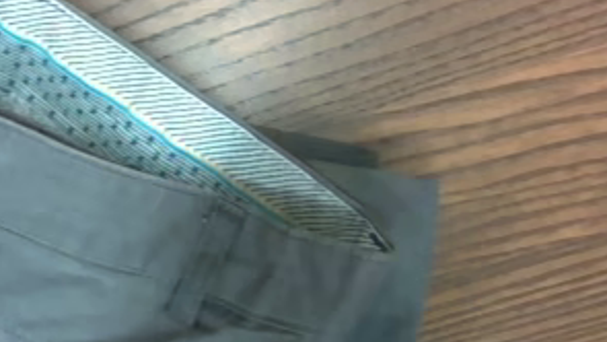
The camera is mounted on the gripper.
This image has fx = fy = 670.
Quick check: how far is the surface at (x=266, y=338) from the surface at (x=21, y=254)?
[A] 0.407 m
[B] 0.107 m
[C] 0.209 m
B
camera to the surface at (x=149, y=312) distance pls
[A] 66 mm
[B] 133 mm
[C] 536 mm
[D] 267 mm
D
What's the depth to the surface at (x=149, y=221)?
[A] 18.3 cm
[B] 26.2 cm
B
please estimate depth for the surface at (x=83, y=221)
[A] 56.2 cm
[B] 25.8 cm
B
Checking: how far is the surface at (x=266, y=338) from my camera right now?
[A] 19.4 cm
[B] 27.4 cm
B
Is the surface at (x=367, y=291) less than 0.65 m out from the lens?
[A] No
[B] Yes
B
